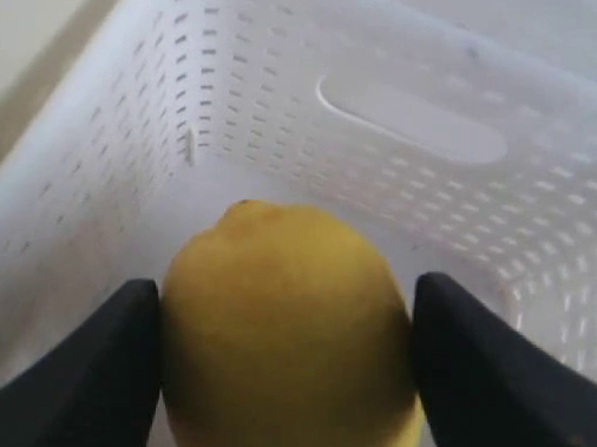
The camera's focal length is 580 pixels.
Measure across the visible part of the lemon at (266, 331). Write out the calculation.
True size ≈ 4.9 cm
Opposite edges: (163, 331), (408, 331)
Apparent size = 408 - 163 = 245 px
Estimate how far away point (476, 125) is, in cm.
15.8
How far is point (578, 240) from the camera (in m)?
0.168
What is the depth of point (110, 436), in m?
0.088
